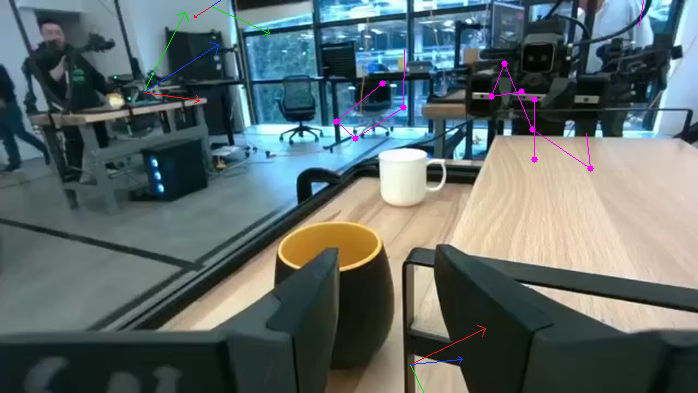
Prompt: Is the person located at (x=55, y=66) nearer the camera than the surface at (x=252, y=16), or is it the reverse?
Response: the person located at (x=55, y=66)

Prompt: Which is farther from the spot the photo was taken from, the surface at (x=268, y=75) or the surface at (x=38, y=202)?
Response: the surface at (x=268, y=75)

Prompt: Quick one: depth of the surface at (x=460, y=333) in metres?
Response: 0.09 metres

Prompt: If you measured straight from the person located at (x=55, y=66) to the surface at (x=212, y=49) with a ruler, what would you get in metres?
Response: 1.86 metres

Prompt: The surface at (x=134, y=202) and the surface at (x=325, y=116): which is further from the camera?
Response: the surface at (x=325, y=116)

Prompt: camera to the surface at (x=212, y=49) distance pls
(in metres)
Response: 4.50 metres

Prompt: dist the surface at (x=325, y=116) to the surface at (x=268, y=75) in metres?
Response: 1.14 metres

